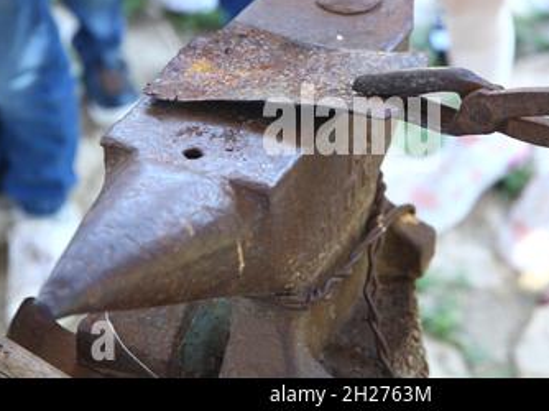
The distance between the camera and the knife blank on anvil comes out to 98.3 cm.
In this image, the depth of the white boot at pixel (36,252) is roughly 185.7 cm.
Looking through the camera, point (114,288) is about 87.3 cm away.
Point (140,263) sits 88.2 cm from the camera.
